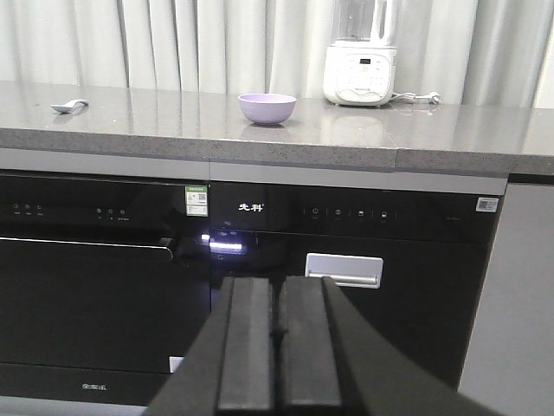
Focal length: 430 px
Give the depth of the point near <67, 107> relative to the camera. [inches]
38.9

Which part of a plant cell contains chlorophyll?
The chloroplast

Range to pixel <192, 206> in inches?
34.9

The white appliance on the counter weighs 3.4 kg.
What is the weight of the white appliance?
3.4 kg

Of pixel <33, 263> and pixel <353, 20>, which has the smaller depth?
pixel <33, 263>

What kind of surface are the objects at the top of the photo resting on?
They are resting on a grey, stone-like countertop above black-fronted appliances.

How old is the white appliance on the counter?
Can't tell from the photo.

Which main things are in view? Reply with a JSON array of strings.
["bowl", "white countertop appliance with a clear jug", "countertop", "black built-in appliances", "gripper", "white power cord", "small silvery object"]

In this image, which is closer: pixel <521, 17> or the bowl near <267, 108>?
bowl near <267, 108>

